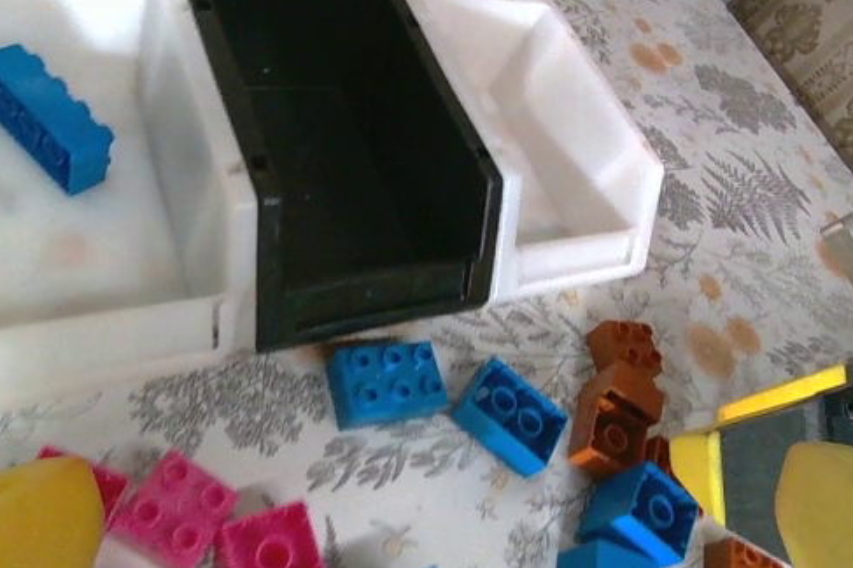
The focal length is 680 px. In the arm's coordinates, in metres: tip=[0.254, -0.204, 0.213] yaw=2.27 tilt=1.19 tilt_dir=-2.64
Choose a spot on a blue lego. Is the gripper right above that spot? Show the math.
Blue lego: pixel (35, 107)
Where the gripper would land: below the image
Gap right in the image ≈ -0.112 m
Gap up in the image ≈ 0.193 m
Image right, in the arm's axes = (cos(yaw), sin(yaw)) = (cos(2.27), sin(2.27)) = (-0.644, 0.765)
Image up, in the arm's axes = (-sin(yaw), cos(yaw)) = (-0.765, -0.644)
Move = gap right × image right + gap up × image up = -0.112 × (-0.644, 0.765) + 0.193 × (-0.765, -0.644) = (-0.076, -0.210) m
Goal = tip + move = (0.254, -0.204) + (-0.076, -0.210) = (0.178, -0.414) m
Length of the move = √((-0.076)² + (-0.210)²) = 0.223 m
Lined up (within 0.02 m)? 0.223 ≥ 0.02, so no
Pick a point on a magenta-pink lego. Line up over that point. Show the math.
Magenta-pink lego: pixel (268, 558)
Where the gripper would land: below the image
Gap right in the image ≈ 0.018 m
Gap up in the image ≈ 0.032 m
Image right, in the arm's axes = (cos(yaw), sin(yaw)) = (cos(2.27), sin(2.27)) = (-0.644, 0.765)
Image up, in the arm's axes = (-sin(yaw), cos(yaw)) = (-0.765, -0.644)
Move = gap right × image right + gap up × image up = 0.018 × (-0.644, 0.765) + 0.032 × (-0.765, -0.644) = (-0.036, -0.007) m
Goal = tip + move = (0.254, -0.204) + (-0.036, -0.007) = (0.218, -0.211) m
Length of the move = √((-0.036)² + (-0.007)²) = 0.037 m
Lined up to begin with (within 0.02 m)? 0.037 ≥ 0.02, so no
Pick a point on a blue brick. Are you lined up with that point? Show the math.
Blue brick: pixel (501, 411)
Where the gripper would land: below the image
Gap right in the image ≈ 0.116 m
Gap up in the image ≈ 0.106 m
Image right, in the arm's axes = (cos(yaw), sin(yaw)) = (cos(2.27), sin(2.27)) = (-0.644, 0.765)
Image up, in the arm's axes = (-sin(yaw), cos(yaw)) = (-0.765, -0.644)
Move = gap right × image right + gap up × image up = 0.116 × (-0.644, 0.765) + 0.106 × (-0.765, -0.644) = (-0.156, 0.020) m
Goal = tip + move = (0.254, -0.204) + (-0.156, 0.020) = (0.098, -0.184) m
Length of the move = √((-0.156)² + 0.020²) = 0.157 m
Lined up (within 0.02 m)? 0.157 ≥ 0.02, so no
